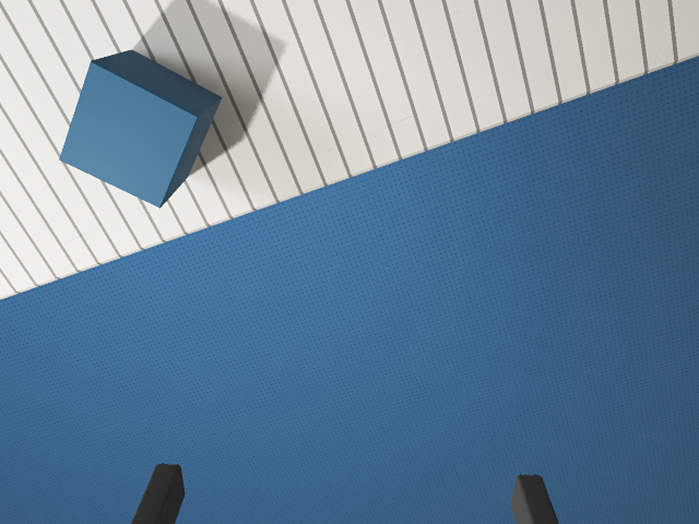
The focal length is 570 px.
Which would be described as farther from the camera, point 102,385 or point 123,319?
point 102,385

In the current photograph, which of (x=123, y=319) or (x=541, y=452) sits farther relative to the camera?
(x=541, y=452)

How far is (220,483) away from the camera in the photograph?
1.489 metres

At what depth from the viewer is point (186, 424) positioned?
1.403m

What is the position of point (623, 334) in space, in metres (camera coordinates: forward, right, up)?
(1.272, 0.615, -0.163)

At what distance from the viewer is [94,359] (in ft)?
4.336

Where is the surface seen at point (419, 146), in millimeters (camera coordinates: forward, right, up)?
(295, 37, 60)

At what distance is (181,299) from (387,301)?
452mm

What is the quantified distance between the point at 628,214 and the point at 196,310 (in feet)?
3.072

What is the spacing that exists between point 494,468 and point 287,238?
0.814 metres

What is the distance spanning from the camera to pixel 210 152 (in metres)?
0.298

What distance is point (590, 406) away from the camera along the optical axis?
4.471 ft

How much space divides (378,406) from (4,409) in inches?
36.10

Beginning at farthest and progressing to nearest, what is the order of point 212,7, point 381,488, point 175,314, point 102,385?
point 381,488, point 102,385, point 175,314, point 212,7

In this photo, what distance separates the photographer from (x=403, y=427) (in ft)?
4.588

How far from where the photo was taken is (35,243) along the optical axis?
1.059ft

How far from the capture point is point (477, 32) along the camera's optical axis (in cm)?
27.1

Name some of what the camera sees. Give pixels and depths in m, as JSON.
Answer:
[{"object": "cube", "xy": [138, 126], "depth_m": 0.245}]
